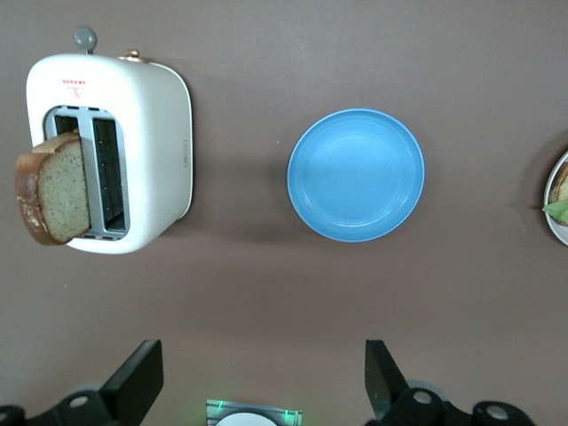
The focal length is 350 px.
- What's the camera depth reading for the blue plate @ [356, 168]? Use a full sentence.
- The camera sees the blue plate @ [356, 168] at a depth of 51.6 centimetres.
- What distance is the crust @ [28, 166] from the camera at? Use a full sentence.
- From the viewpoint of this photo, the crust @ [28, 166] is 31.4 centimetres away.
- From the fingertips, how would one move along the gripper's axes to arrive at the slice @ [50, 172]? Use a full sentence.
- My fingers reach the slice @ [50, 172] once I move 22.0 centimetres left, 9.0 centimetres up and 17.5 centimetres forward.
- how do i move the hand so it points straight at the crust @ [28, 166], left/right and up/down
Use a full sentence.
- Centering the claw on the crust @ [28, 166] means moving it 22.8 centimetres left and 9.5 centimetres up.
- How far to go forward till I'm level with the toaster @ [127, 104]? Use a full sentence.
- Along the gripper's pointing direction, the toaster @ [127, 104] lies ahead of the fingertips by 20.5 centimetres.
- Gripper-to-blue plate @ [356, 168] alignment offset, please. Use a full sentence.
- To aim the arm at the blue plate @ [356, 168], jog it 11.4 centimetres right and 10.4 centimetres up.
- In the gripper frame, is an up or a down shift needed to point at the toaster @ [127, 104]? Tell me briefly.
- It's up.
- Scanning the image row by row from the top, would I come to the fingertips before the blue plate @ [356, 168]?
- No.
